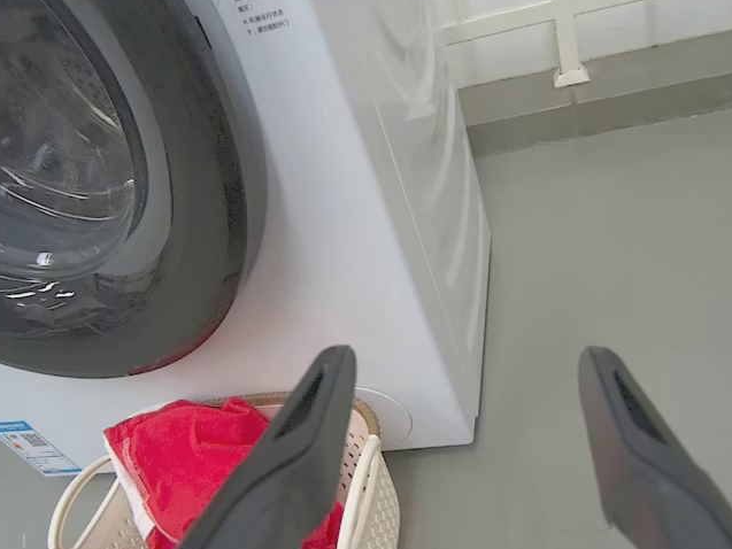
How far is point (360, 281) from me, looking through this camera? I'd estimate 480mm.
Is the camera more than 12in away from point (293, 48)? yes
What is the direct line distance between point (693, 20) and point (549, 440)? approx 1097mm
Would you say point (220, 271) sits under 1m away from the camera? yes
